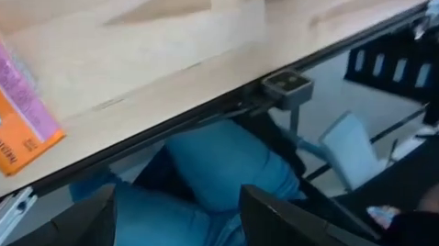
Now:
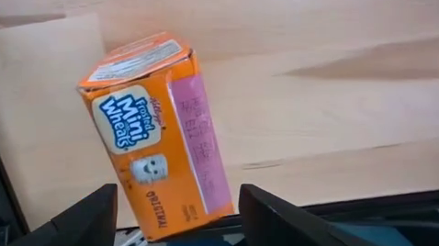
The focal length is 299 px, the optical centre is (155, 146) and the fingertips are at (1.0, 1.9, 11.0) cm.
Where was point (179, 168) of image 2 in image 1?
[8, 114]
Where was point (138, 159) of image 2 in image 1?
out of view
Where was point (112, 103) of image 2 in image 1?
out of view
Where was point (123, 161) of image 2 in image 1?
out of view
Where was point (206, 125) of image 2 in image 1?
[16, 78]
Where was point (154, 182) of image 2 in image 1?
out of view
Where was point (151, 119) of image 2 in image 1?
out of view
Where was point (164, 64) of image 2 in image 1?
out of view
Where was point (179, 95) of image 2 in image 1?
out of view
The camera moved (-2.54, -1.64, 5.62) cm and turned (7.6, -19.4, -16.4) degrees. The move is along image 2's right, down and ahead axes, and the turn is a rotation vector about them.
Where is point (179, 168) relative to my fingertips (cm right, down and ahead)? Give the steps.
In image 1: (8, 114)
Lens distortion: small
With the camera's turn undone = (8, 114) rotated by (-7.6, 19.4, 16.4) degrees = (127, 132)
Shift in x = 127 - 179 = -52 px
Pixels from centre = 127 - 155 = -28 px
Depth = (focal length * move right - pixels from centre * move ahead) / shift = (299 * (-2.54) - (-28) * 5.62) / (-52) = (-759.46 - (-157.36)) / (-52) = -602.1 / (-52) = 11.6 cm
Right of the camera = (x - centre x) * depth / focal length = (179 - 155) * 11.6 / 299 = 0.9 cm
Down from the camera = (y - centre y) * depth / focal length = (168 - 146) * 11.6 / 299 = 0.9 cm
From the fingertips = (right, down, depth) - fingertips = (0.9, 0.9, 11.6) - (1.0, 1.9, 11.0) = (-0.1, -1.0, 0.6) cm
Between the fingers? maybe
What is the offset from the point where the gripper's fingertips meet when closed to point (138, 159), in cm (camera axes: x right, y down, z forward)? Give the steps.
In image 1: out of view, so can't triangulate
Depth by eye ≈ 11.2 cm
Right of the camera = (x - centre x) * depth / focal length = (138 - 155) * 11.2 / 299 = -0.6 cm
Down from the camera = (y - centre y) * depth / focal length = (159 - 146) * 11.2 / 299 = 0.5 cm
From the fingertips = (right, down, depth) - fingertips = (-0.6, 0.5, 11.2) - (1.0, 1.9, 11.0) = (-1.6, -1.4, 0.2) cm
Between the fingers? maybe
